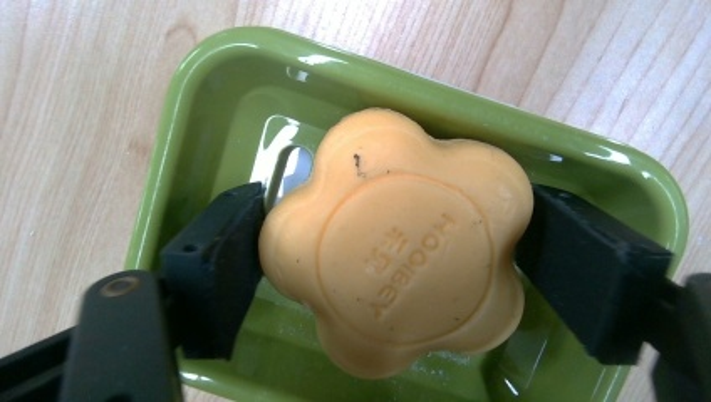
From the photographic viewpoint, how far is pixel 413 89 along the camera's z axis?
0.076 metres

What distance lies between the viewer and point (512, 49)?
0.369 ft

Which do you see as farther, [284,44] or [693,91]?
[693,91]

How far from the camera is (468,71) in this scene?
4.48 inches

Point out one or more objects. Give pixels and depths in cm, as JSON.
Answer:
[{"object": "green soap dish", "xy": [210, 92], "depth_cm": 8.3}, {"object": "orange flower-shaped soap", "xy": [394, 252], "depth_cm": 6.7}]

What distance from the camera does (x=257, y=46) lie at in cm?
7.4

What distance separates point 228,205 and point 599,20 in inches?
4.78

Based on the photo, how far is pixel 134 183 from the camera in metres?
0.123

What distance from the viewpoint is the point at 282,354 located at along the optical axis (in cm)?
10.7

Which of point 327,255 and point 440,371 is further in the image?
point 440,371

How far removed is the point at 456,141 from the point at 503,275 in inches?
1.12

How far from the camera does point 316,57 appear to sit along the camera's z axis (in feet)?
0.242

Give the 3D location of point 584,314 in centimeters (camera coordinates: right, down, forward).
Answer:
(4.4, 2.2, 6.8)

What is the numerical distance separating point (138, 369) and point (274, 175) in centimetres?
7.3

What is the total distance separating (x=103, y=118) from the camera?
0.121m

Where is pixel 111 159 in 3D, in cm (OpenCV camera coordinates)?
(-8.2, -1.4, 12.2)
